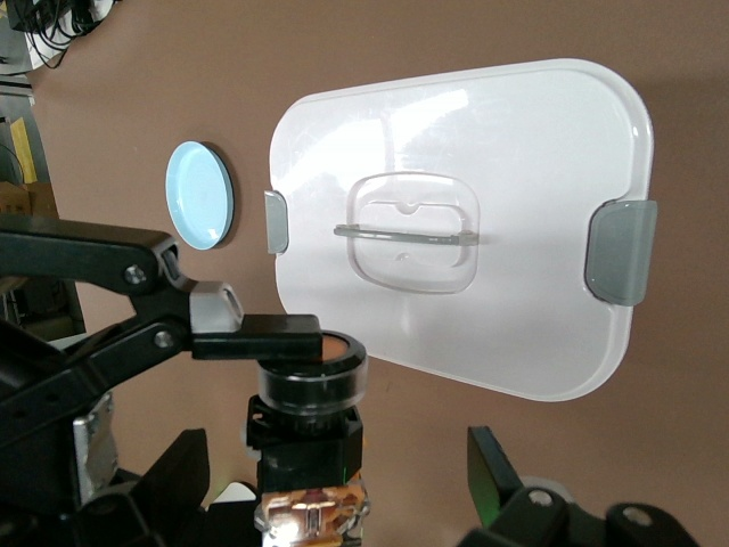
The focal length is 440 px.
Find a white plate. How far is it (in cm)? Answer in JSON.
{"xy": [198, 179], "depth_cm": 75.6}
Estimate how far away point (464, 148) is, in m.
0.320
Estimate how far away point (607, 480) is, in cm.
45.4
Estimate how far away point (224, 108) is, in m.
0.695
